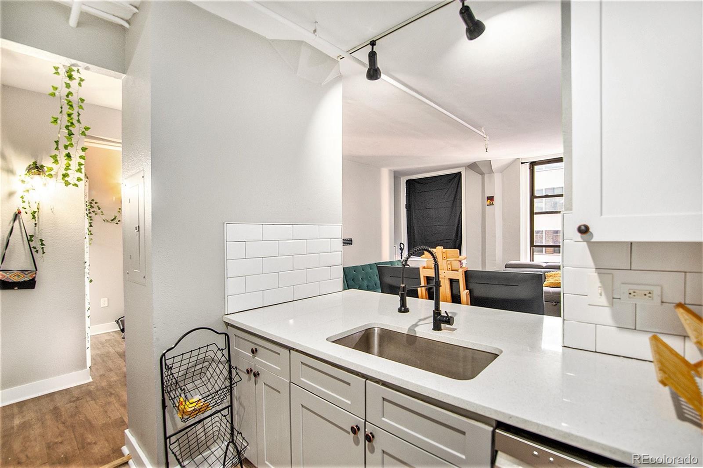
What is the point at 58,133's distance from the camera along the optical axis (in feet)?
8.81

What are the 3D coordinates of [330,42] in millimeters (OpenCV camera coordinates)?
(-131, -1208, 2004)

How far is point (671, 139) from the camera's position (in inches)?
34.5

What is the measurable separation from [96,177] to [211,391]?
12.9 feet

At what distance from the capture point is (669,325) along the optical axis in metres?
1.07

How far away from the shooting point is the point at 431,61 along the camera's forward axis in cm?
222

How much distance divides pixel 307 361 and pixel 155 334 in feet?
2.75

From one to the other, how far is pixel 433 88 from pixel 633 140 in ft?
6.50

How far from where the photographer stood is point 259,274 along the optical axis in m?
1.98

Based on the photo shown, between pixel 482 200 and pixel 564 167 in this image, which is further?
pixel 482 200

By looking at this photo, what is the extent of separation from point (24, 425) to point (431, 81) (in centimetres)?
387

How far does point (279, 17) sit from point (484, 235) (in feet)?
17.9

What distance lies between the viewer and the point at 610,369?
104 cm

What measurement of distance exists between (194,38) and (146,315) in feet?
4.88

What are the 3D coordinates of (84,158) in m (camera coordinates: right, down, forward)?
(-1.91, -0.54, 2.28)

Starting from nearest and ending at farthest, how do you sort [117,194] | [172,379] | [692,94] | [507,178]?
[692,94], [172,379], [117,194], [507,178]

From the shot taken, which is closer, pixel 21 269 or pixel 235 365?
pixel 235 365

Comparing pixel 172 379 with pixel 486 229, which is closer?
pixel 172 379

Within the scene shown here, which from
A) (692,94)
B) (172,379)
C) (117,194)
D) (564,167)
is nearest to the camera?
(692,94)

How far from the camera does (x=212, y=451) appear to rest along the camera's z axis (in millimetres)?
1754

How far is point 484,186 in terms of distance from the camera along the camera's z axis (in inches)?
242

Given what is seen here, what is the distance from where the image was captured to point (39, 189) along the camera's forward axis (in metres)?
2.62

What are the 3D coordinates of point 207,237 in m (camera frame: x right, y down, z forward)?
(-0.80, 0.02, 1.76)
